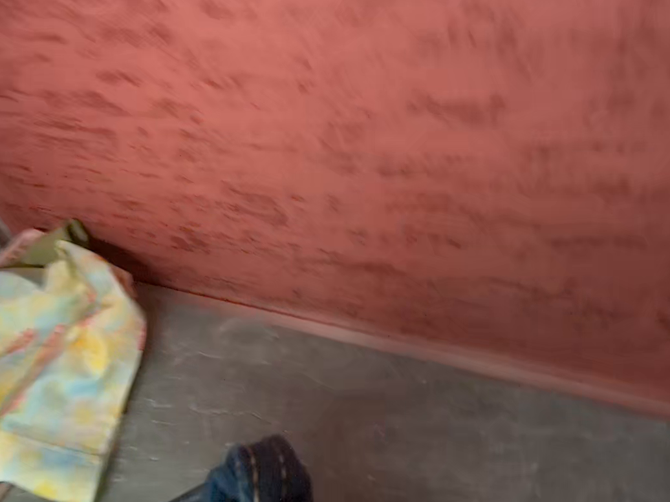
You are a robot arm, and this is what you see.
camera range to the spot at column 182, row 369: 23 inches
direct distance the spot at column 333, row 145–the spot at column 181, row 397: 15 inches
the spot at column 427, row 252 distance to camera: 19 inches
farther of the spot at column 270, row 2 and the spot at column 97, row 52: the spot at column 97, row 52
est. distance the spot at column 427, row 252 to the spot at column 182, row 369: 14 inches
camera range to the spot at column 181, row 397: 22 inches
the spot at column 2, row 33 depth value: 15 inches
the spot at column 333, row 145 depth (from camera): 16 inches
